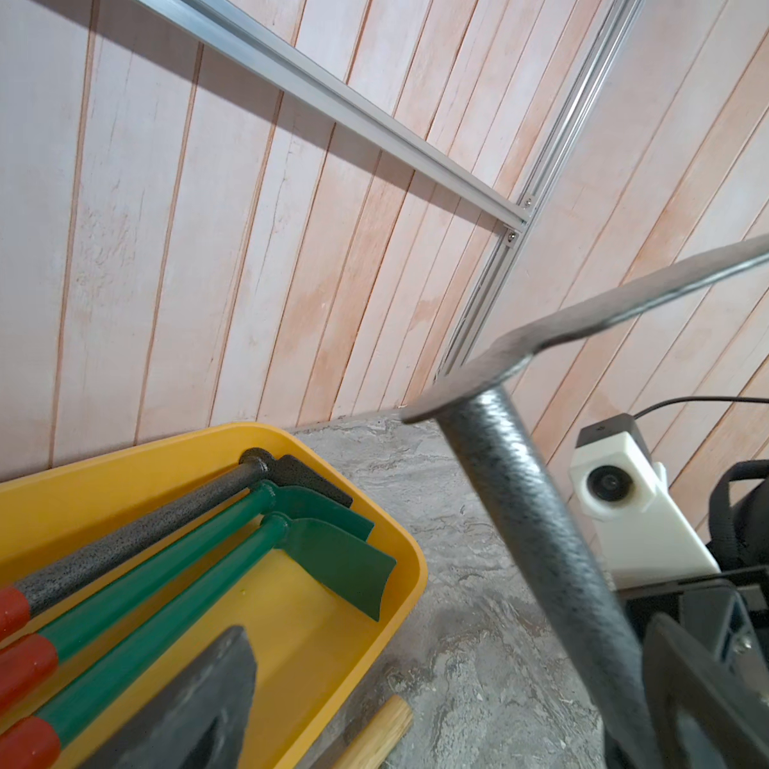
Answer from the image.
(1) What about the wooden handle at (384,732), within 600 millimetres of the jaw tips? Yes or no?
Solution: Yes
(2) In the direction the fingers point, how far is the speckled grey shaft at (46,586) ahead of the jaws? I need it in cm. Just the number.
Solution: 10
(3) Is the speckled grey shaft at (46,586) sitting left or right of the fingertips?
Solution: left
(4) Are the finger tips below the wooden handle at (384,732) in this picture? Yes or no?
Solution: No
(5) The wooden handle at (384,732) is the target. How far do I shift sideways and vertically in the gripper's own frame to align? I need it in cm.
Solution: 5 left; 26 down
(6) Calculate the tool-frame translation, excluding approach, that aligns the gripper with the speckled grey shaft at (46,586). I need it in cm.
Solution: 22 left; 11 down
